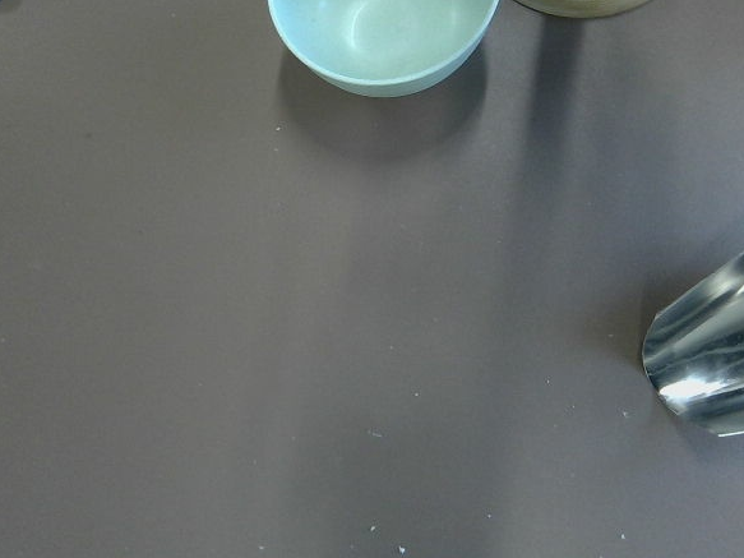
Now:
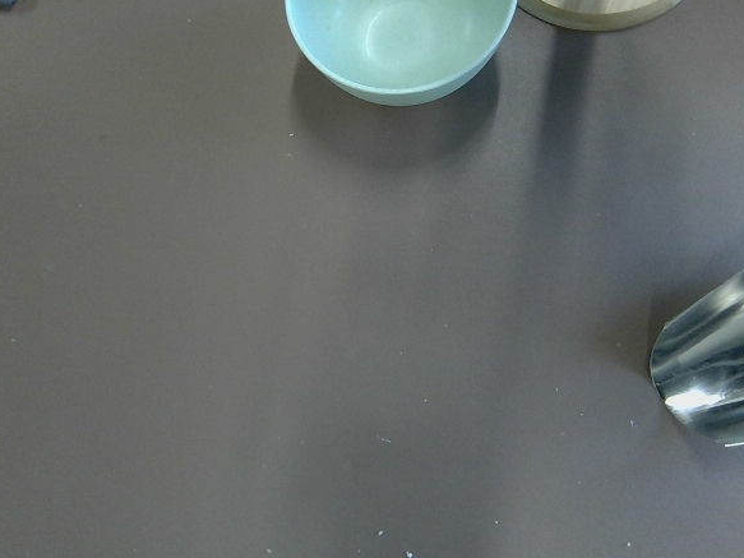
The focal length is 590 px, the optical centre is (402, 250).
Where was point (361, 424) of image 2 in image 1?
[352, 420]
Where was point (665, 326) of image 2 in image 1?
[657, 315]
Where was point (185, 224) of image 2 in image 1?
[172, 220]
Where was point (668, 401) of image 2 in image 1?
[661, 391]
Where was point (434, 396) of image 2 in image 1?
[425, 390]
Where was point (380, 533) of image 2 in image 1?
[373, 528]
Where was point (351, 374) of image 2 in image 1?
[341, 370]
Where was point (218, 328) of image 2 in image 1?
[207, 325]
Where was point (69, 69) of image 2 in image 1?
[54, 67]
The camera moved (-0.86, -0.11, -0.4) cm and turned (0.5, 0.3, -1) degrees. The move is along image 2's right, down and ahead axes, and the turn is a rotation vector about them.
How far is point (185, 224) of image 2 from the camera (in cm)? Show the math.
Same point in image 1: (172, 220)
Lens distortion: small
Without the rotation = (172, 220) rotated by (-0.5, -0.3, 1) degrees = (169, 221)
Disparity in x = 169 - 185 = -16 px
Pixels from centre = 169 - 402 = -233 px
Depth = (focal length * move right - pixels from centre * move ahead) / disparity = (590 * (-0.86) - (-233) * (-0.4)) / (-16) = (-507.4 - 93.2) / (-16) = -600.6 / (-16) = 37.5 cm
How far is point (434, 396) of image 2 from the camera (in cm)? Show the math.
Same point in image 1: (425, 390)
Lens distortion: small
Without the rotation = (425, 390) rotated by (-0.5, -0.3, 1) degrees = (419, 396)
Disparity in x = 419 - 434 = -15 px
Pixels from centre = 419 - 402 = 17 px
Depth = (focal length * move right - pixels from centre * move ahead) / disparity = (590 * (-0.86) - 17 * (-0.4)) / (-15) = (-507.4 - (-6.8)) / (-15) = -500.6 / (-15) = 33.4 cm
